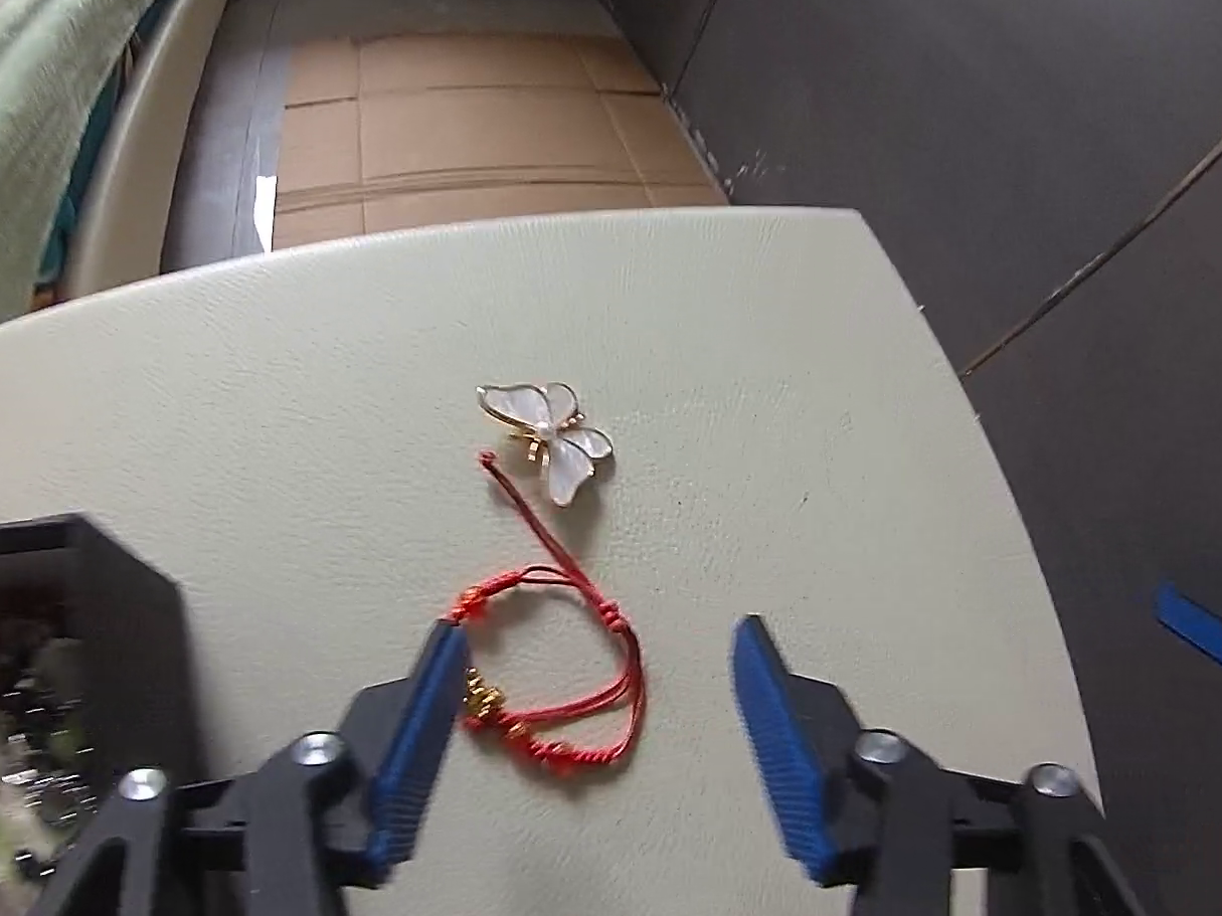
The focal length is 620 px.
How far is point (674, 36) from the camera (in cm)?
93.1
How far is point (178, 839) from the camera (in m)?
0.058
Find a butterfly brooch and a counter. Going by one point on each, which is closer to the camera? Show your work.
Butterfly brooch: pixel (551, 438), depth ≈ 17.5 cm
Counter: pixel (797, 392), depth ≈ 21.0 cm
Compare the depths: 17.5 < 21.0
Closer: butterfly brooch
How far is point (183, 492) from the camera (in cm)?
14.6
